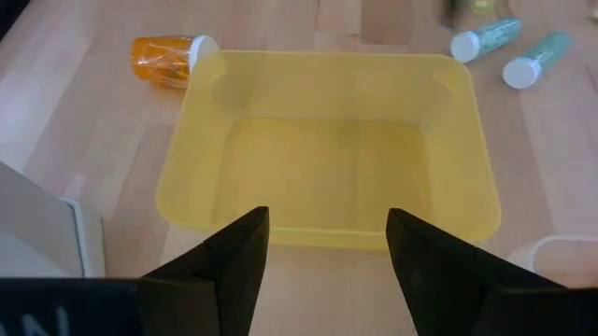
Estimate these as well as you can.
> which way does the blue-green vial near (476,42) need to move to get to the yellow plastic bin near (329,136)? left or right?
left
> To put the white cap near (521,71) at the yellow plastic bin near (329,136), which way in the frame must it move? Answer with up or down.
down
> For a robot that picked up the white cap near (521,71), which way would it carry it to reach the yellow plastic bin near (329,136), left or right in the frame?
left
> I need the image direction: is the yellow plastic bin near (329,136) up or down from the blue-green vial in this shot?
down
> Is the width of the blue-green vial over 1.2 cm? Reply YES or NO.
YES
